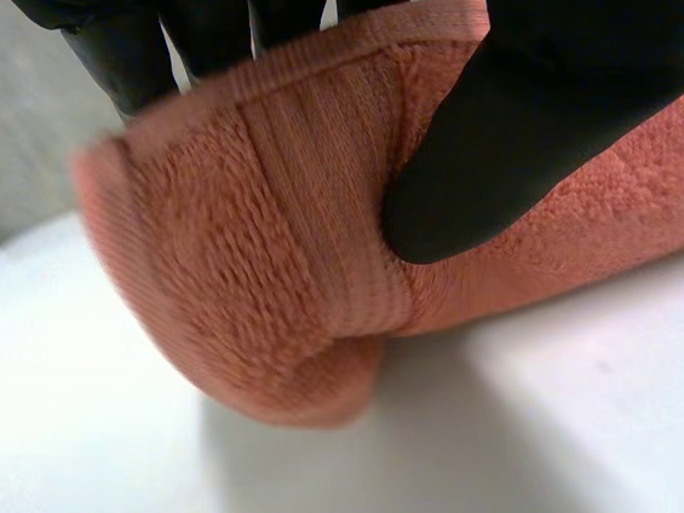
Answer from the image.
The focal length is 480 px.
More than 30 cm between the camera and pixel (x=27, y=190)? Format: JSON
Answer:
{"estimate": true}
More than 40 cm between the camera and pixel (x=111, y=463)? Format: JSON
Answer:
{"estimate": false}
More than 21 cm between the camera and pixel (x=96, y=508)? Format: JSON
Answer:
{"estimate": false}
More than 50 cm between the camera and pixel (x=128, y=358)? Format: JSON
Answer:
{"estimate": false}
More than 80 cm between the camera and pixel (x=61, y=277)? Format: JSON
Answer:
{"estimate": false}
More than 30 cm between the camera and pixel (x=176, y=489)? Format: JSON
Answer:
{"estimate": false}
